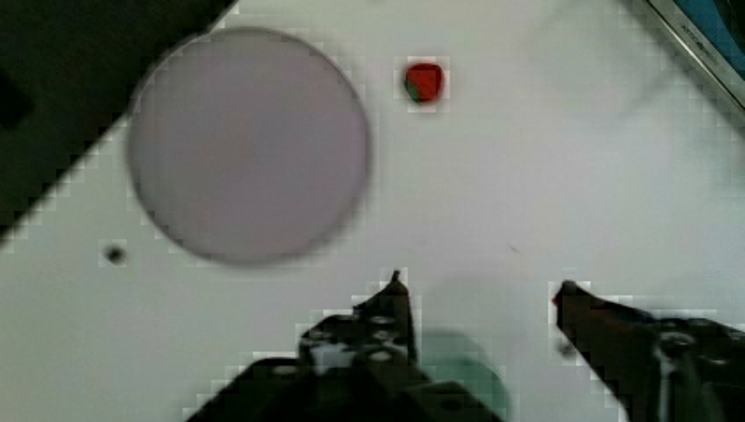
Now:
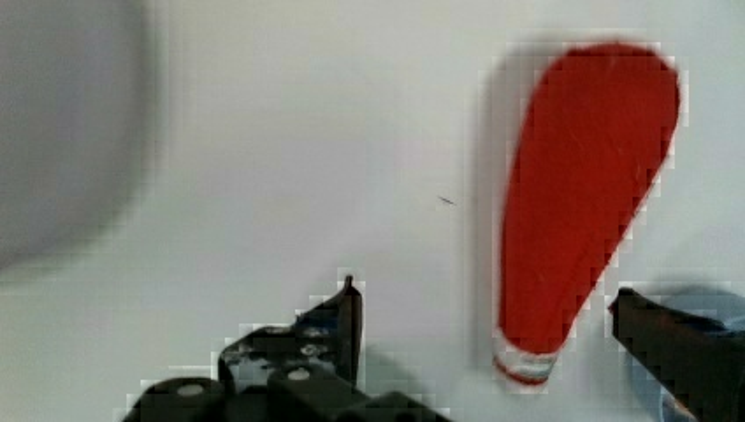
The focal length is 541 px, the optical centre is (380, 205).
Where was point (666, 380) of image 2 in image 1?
on the gripper
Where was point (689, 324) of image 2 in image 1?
on the gripper
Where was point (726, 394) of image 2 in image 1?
on the gripper
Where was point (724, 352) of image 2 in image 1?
on the gripper
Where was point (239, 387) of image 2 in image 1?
on the gripper
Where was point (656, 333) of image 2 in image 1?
on the gripper
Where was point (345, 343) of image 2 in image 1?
on the gripper
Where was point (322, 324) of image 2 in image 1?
on the gripper
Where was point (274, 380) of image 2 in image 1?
on the gripper
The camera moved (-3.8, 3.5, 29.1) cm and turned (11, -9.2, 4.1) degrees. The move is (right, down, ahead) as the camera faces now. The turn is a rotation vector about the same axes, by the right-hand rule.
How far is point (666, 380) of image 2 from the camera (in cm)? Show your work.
Match in image 1: it moves with the camera, so can't triangulate
Depth by eye ≈ 14.2 cm
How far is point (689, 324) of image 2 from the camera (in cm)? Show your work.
Match in image 1: it moves with the camera, so can't triangulate
Depth by eye ≈ 13.5 cm
